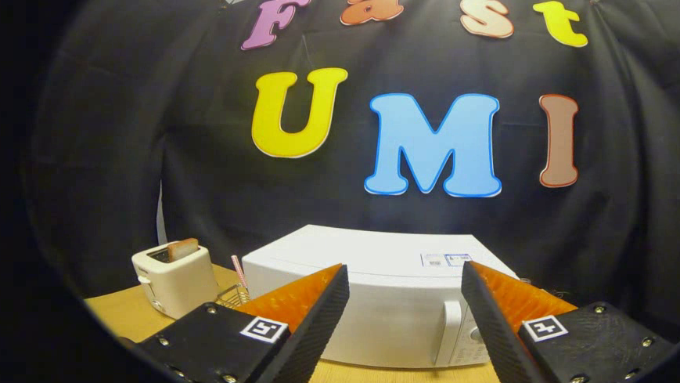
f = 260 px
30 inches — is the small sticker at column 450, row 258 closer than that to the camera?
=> yes
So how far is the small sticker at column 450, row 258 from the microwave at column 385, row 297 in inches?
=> approximately 5.4 inches
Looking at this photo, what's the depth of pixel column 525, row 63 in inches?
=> approximately 19.6 inches
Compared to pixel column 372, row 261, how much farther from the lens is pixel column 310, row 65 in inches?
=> approximately 12.4 inches
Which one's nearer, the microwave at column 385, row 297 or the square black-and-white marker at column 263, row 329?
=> the square black-and-white marker
